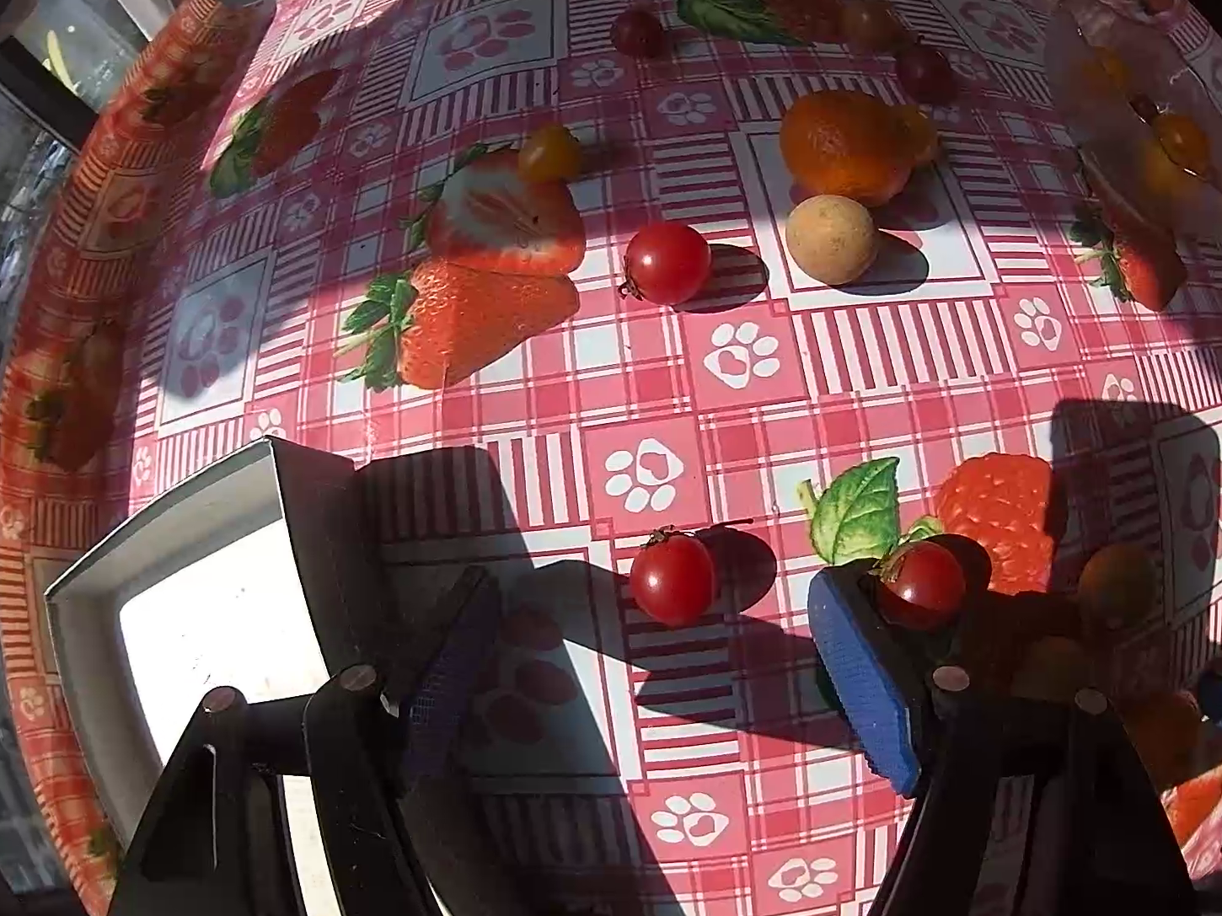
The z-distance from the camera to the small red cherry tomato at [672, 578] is 4.2 inches.
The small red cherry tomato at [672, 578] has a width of 0.8 inches.
